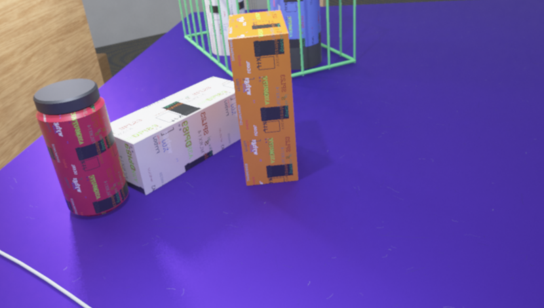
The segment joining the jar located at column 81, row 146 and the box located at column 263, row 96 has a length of 18.8cm.
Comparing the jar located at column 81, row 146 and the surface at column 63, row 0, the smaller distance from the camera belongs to the jar located at column 81, row 146.
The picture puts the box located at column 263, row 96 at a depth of 50.5cm.
